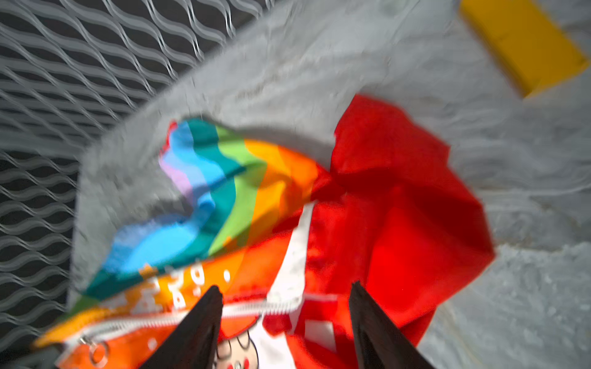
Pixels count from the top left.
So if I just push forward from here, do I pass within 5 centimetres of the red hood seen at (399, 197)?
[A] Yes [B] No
B

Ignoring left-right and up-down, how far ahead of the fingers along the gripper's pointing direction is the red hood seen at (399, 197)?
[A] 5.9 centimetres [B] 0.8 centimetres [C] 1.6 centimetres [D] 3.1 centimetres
A

